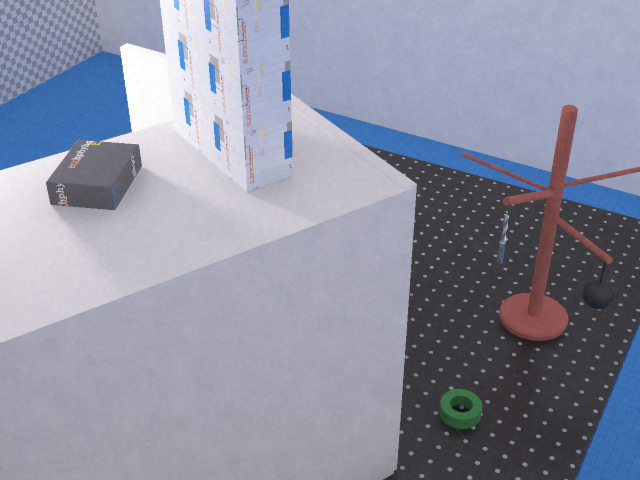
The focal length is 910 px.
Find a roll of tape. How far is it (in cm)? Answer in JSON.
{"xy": [460, 417], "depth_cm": 124.7}
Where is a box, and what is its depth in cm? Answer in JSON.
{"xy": [94, 175], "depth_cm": 90.2}
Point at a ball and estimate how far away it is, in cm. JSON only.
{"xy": [598, 294], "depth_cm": 123.0}
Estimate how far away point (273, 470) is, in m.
1.04
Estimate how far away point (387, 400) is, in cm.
109.9
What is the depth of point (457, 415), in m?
1.25
